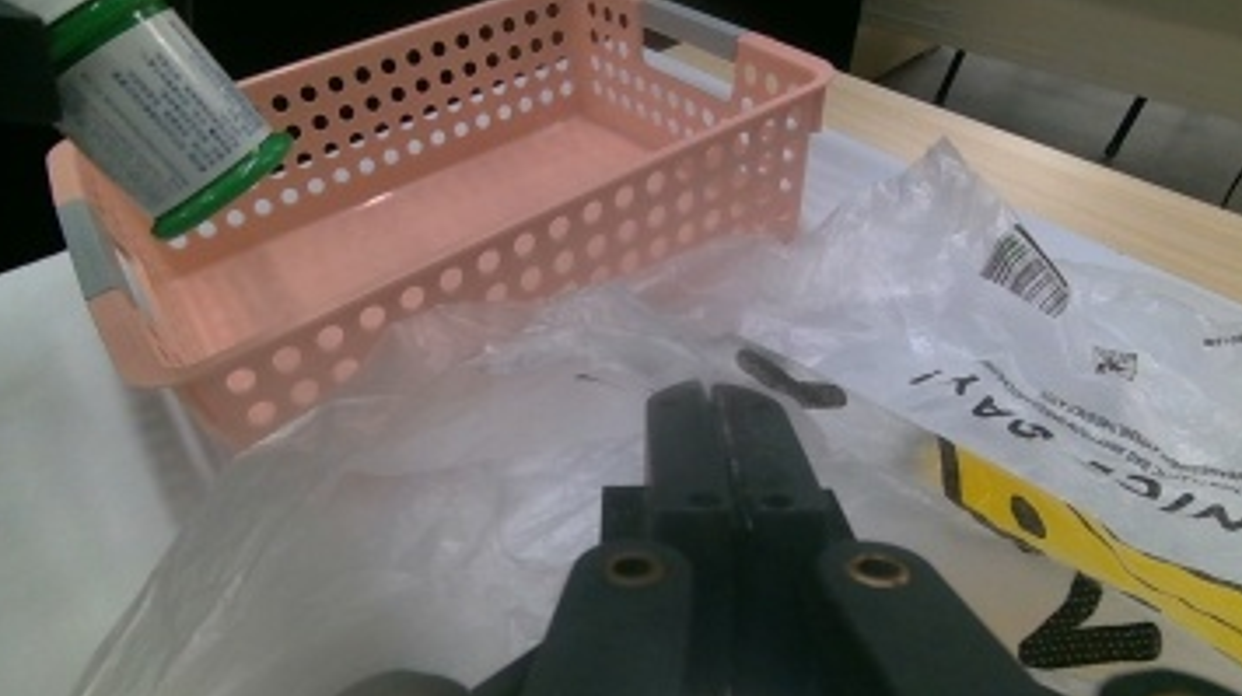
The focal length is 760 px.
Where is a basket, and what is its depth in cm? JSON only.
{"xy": [477, 208], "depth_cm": 42.9}
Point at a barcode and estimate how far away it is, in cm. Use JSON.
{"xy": [1019, 267], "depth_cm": 29.0}
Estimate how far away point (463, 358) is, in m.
0.28
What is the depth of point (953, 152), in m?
0.31
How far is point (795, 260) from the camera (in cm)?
31.5
